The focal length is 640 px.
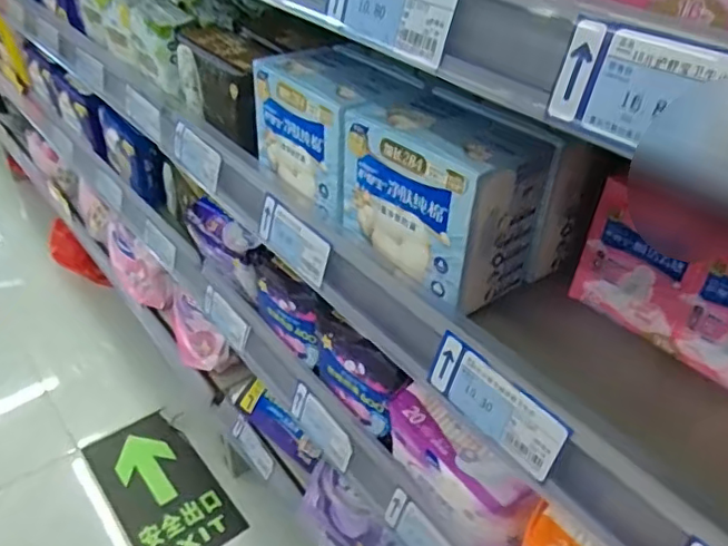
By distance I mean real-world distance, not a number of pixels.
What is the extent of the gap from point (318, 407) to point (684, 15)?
1.559ft

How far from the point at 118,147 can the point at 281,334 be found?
0.455 m

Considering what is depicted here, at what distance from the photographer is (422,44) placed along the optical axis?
0.302m

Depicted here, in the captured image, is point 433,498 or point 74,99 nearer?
point 433,498

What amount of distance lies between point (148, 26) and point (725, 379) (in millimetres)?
580

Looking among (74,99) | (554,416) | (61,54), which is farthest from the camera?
(74,99)

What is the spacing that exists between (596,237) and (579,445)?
0.453 feet

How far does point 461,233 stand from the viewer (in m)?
0.375

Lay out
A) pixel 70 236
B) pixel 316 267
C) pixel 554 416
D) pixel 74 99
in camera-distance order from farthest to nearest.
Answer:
1. pixel 70 236
2. pixel 74 99
3. pixel 316 267
4. pixel 554 416

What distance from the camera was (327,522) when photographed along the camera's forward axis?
0.717m

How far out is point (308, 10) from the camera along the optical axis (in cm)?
36.1

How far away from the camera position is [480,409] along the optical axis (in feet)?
1.233

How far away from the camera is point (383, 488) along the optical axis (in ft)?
1.802

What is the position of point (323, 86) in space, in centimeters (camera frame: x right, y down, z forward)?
(-2.8, -13.0, 45.0)

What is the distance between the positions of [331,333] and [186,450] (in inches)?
24.11

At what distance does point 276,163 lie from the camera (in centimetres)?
51.7

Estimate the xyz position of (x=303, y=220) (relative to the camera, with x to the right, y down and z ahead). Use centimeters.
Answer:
(-4.7, -4.1, 49.8)

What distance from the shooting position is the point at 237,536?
0.921 m

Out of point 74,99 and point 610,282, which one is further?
point 74,99

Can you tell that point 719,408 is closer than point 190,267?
Yes

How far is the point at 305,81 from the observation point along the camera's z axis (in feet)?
1.498

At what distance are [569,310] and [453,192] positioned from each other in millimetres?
139

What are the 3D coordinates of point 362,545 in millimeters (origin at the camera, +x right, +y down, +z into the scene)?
(-2, 289, 684)
